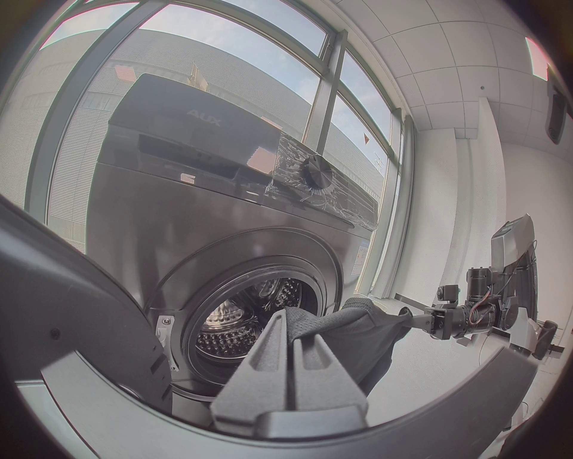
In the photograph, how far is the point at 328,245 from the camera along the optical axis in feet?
1.036

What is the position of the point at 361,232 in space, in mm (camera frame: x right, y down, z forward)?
(197, 8, 386)

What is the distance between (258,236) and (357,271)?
1.116 ft

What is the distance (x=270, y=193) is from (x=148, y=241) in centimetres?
16.7

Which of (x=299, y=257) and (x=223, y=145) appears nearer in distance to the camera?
(x=223, y=145)

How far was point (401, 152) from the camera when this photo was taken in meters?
1.830

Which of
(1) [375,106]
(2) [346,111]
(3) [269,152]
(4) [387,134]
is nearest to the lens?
(3) [269,152]

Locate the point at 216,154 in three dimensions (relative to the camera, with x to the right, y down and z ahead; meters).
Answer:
(-0.080, -0.084, 0.156)

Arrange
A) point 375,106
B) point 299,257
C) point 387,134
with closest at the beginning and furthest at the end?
1. point 299,257
2. point 375,106
3. point 387,134

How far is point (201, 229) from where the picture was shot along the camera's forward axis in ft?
0.570

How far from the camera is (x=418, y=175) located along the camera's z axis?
1826 millimetres

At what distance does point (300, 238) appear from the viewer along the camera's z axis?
274 mm

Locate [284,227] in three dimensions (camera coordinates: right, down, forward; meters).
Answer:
(-0.004, -0.002, 0.244)

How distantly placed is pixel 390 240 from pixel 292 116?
190.0cm

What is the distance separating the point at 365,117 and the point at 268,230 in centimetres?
179.9

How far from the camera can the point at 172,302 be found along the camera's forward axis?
0.169m

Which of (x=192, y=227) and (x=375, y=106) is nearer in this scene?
(x=192, y=227)

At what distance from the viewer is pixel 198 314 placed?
18.9cm

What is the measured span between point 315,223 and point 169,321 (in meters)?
0.285

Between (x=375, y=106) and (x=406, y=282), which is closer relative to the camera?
(x=375, y=106)

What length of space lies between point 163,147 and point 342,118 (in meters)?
1.535

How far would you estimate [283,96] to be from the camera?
2.871ft

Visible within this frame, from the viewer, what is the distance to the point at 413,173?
186.3cm
